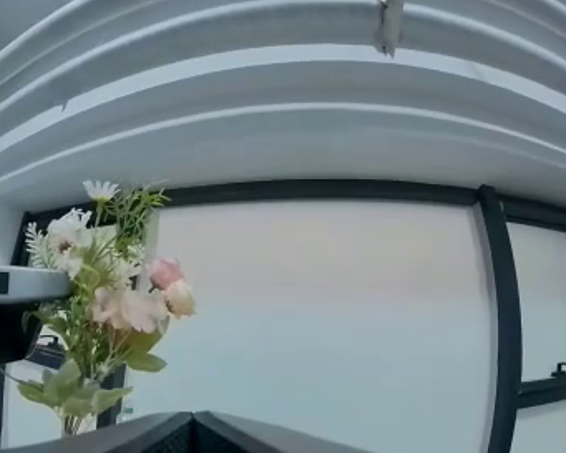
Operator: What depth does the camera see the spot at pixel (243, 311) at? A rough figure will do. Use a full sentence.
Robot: The spot at pixel (243, 311) sits 98 cm from the camera.
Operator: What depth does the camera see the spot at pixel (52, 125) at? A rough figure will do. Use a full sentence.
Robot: The spot at pixel (52, 125) sits 90 cm from the camera.
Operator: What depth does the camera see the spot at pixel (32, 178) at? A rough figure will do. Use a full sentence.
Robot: The spot at pixel (32, 178) sits 92 cm from the camera.
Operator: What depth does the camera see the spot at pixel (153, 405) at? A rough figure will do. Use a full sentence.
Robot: The spot at pixel (153, 405) sits 78 cm from the camera.
